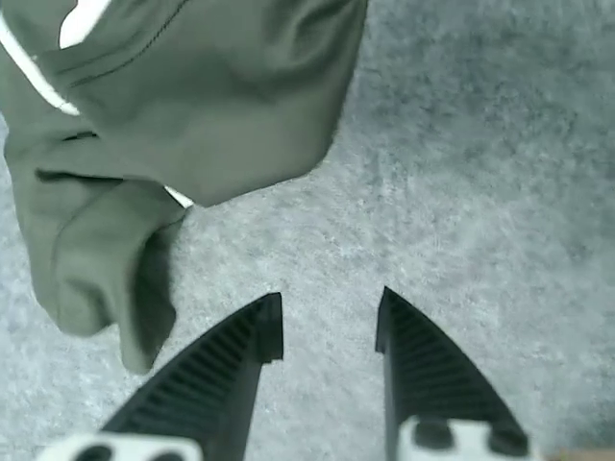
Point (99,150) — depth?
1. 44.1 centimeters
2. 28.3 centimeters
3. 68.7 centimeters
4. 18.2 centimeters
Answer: 4
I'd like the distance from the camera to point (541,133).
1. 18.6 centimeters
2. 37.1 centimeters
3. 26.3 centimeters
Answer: 1
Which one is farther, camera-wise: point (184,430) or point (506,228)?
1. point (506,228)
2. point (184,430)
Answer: 1
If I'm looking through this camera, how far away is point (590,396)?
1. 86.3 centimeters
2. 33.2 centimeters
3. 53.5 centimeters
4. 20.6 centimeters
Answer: 4
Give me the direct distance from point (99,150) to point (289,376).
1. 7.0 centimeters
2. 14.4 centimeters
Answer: 2
